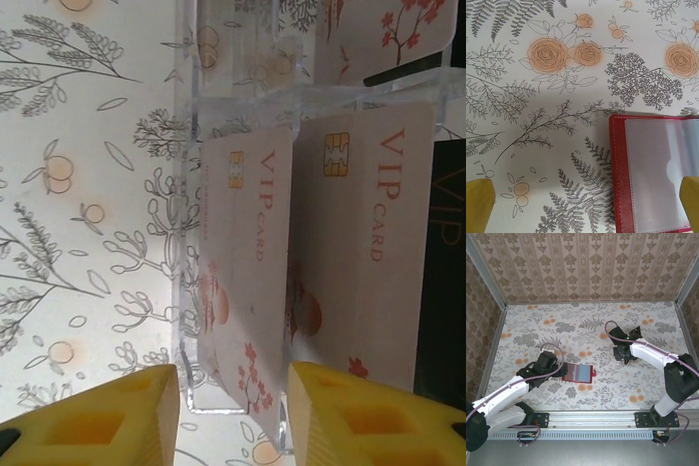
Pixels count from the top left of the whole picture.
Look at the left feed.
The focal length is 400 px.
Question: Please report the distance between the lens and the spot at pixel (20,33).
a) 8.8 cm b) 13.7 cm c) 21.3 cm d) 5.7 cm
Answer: b

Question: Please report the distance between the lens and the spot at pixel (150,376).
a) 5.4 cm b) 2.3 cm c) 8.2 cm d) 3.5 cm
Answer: c

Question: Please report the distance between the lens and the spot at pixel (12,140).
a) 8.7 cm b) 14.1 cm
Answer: b

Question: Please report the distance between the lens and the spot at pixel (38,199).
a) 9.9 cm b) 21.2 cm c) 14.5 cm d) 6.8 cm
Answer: c

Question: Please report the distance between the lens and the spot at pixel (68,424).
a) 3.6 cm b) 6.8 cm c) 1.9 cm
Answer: b

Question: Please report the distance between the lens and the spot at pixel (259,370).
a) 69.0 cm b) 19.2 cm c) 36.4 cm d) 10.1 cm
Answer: d

